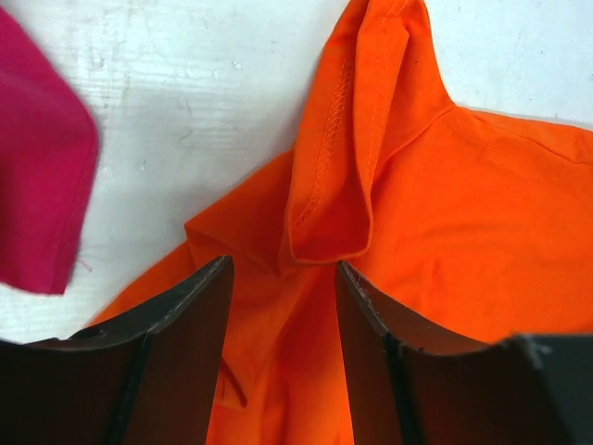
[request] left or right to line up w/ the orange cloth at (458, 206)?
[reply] Right.
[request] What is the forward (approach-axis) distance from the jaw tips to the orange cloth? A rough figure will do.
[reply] 7 centimetres.
